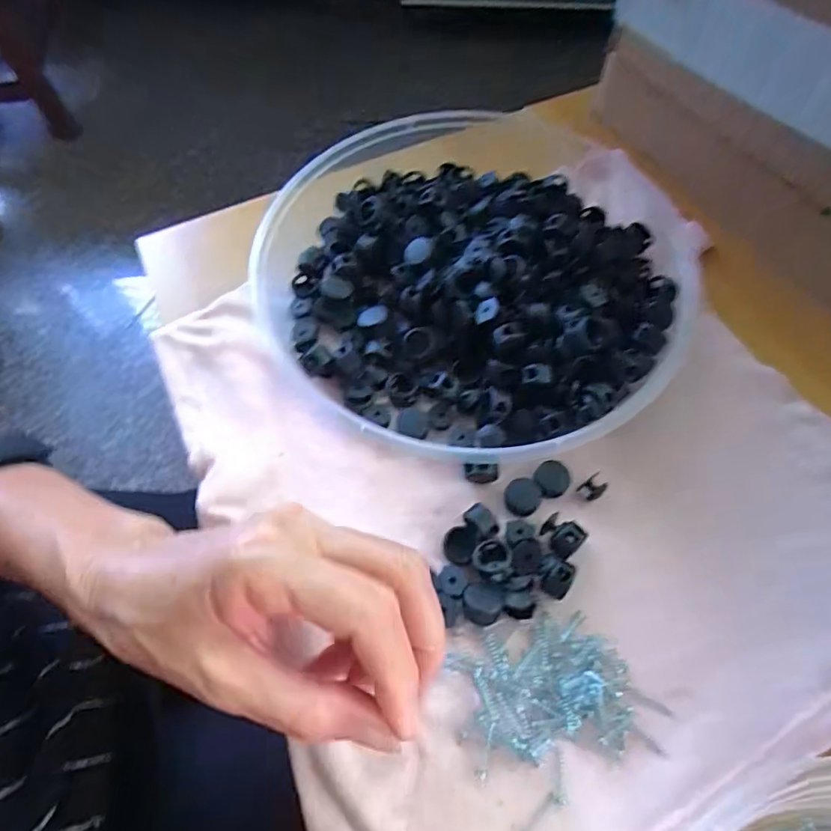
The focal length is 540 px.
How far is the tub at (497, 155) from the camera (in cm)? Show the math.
Opposite edges: (247, 286), (702, 286)
Real size ≈ 25.9 cm
Size in pixels = 702 - 247 = 455 px
Depth = focal length · real size / size in pixels = 540 · 25.9 / 455 = 30.7 cm
